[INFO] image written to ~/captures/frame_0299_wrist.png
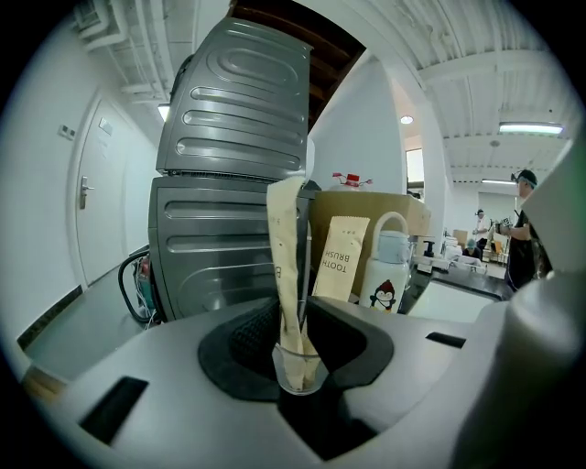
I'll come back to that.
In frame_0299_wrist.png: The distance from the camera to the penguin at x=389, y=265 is 21.6 cm.
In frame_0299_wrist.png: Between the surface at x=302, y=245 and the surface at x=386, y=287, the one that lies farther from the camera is the surface at x=302, y=245.
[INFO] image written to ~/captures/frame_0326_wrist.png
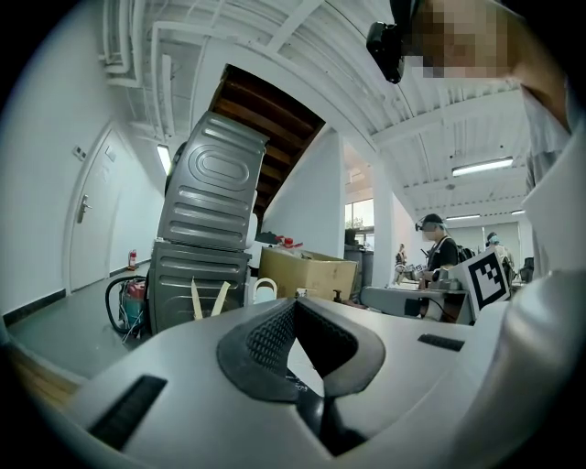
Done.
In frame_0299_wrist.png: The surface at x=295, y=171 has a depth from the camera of 46.0 cm.
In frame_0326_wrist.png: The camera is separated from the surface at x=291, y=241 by 100.6 cm.
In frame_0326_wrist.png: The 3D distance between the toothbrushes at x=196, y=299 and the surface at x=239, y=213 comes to 53.4 cm.
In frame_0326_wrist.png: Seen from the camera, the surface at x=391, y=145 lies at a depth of 173.6 cm.
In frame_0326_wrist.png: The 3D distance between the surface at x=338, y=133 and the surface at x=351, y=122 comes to 21.5 cm.
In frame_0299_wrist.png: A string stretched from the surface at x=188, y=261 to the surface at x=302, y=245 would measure 38.8 cm.
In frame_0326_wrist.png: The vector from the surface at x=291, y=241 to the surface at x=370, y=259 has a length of 137.7 cm.
